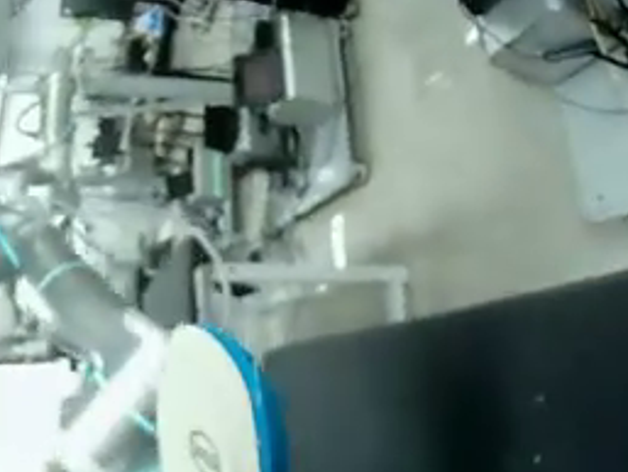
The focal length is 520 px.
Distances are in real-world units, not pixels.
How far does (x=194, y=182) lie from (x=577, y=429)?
3.27 m

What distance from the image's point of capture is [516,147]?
1.26 m

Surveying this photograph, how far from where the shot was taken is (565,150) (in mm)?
1120

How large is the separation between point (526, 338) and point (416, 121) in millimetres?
1422

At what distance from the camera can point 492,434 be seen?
0.35 metres

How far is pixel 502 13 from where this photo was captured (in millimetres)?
904

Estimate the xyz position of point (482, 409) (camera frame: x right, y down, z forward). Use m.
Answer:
(0.132, 0.128, 0.364)

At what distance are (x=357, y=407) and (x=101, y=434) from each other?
0.27 meters

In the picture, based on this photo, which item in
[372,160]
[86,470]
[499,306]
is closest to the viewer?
[499,306]

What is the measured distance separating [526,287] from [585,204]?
0.30 meters

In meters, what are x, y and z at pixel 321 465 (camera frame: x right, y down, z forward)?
(0.014, 0.285, 0.601)

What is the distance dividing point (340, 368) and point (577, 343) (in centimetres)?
32.9

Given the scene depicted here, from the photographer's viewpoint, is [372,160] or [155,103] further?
[155,103]

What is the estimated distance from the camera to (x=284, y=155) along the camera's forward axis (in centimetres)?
242.9

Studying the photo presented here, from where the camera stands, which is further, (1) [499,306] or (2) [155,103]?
(2) [155,103]

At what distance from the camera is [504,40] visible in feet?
2.97

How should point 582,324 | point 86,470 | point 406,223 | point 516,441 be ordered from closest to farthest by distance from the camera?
point 582,324, point 516,441, point 86,470, point 406,223

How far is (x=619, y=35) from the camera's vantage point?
0.82 m

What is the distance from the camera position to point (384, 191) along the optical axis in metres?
1.84

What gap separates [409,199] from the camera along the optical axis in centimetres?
170.2

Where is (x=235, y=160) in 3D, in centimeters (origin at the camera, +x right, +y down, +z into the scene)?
(-37.9, -37.8, 252.0)

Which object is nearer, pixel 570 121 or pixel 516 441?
pixel 516 441

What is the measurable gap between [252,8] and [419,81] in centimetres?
96.7
